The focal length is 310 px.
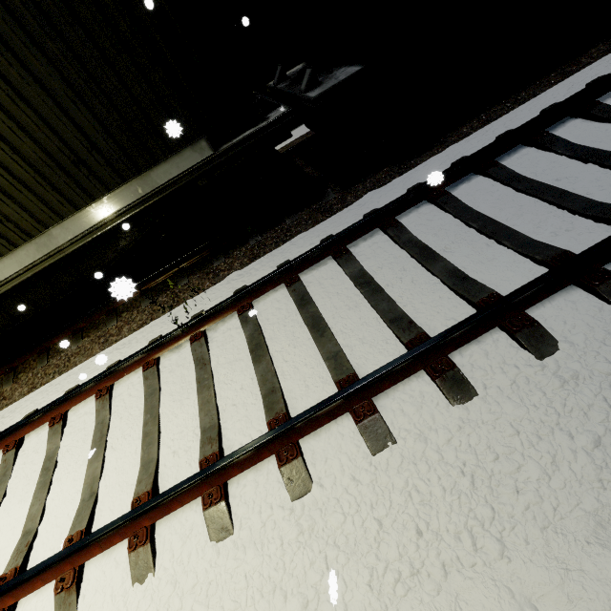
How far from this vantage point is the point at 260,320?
4055 mm

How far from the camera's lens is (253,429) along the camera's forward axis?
3.07 metres

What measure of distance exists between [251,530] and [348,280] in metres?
2.75

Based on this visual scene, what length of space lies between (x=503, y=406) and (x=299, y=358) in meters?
1.92

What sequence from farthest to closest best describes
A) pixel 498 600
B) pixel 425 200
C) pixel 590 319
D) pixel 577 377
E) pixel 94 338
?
1. pixel 94 338
2. pixel 425 200
3. pixel 590 319
4. pixel 577 377
5. pixel 498 600

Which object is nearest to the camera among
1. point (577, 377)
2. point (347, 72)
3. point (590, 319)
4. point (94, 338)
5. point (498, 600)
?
point (498, 600)

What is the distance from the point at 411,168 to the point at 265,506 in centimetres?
528

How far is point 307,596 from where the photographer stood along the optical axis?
2.15m

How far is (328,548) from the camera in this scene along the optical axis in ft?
7.35

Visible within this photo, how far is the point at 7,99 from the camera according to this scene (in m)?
3.74

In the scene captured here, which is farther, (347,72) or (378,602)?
(347,72)

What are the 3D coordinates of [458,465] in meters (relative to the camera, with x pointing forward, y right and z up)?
(2.25, 1.13, -1.18)

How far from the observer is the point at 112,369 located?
422cm

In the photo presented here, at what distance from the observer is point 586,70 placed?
199 inches

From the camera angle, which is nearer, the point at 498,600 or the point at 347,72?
the point at 498,600

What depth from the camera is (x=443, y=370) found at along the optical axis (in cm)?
260

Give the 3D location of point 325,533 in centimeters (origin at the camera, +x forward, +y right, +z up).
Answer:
(230, 15, -171)

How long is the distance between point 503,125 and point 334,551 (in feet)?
20.1

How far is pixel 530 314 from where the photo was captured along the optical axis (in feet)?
8.82

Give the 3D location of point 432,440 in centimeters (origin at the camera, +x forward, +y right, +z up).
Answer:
(239, 100, -106)

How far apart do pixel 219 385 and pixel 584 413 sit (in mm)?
3350

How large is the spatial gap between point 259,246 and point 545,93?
547 cm

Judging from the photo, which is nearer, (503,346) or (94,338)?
(503,346)
